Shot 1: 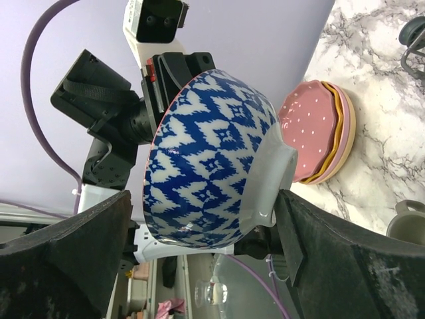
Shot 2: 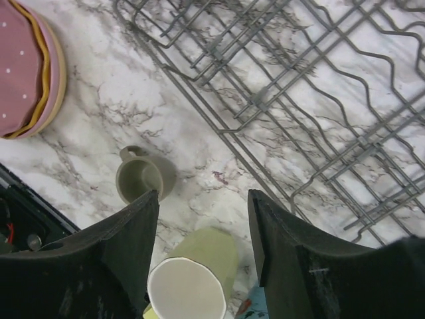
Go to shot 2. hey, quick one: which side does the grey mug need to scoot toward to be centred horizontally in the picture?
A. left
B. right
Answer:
B
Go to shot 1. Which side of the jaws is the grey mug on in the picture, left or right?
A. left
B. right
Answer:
B
